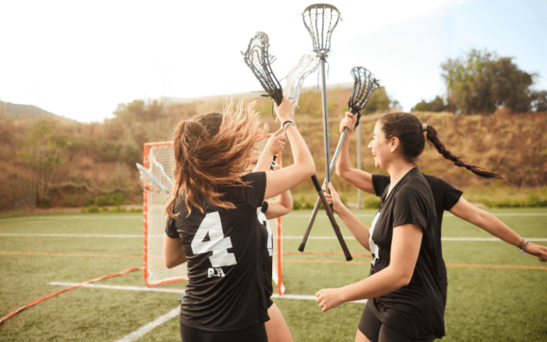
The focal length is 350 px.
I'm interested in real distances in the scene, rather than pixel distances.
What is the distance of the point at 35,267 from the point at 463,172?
80.8 ft

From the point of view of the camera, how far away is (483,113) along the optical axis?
2817cm

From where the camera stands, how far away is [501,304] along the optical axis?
4.45 meters

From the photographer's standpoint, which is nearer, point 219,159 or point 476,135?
point 219,159

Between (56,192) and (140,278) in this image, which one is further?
(56,192)

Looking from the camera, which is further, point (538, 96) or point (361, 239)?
point (538, 96)

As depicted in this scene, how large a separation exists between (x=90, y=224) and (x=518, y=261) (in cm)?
1359

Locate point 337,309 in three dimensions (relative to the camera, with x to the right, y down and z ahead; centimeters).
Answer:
(83, 179, 450)

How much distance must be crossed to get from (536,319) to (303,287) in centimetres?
293

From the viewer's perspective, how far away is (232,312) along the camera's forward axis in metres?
1.60

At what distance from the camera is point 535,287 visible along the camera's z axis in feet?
16.4

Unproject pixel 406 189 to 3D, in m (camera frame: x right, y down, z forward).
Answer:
(0.65, 0.09, 1.71)

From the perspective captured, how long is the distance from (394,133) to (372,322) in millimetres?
1117

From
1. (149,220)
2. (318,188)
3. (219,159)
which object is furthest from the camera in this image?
(149,220)

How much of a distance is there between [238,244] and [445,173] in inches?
1019

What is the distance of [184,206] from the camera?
174 cm

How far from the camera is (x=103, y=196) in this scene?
23.3 m

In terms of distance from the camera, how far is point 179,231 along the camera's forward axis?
1.75 m

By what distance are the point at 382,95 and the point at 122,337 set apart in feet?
104

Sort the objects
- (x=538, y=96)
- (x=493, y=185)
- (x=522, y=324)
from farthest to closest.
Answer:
(x=538, y=96)
(x=493, y=185)
(x=522, y=324)

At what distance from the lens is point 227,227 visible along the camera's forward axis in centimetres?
163

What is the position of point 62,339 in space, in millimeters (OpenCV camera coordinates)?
(-2353, 1877, 3875)

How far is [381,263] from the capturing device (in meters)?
1.97
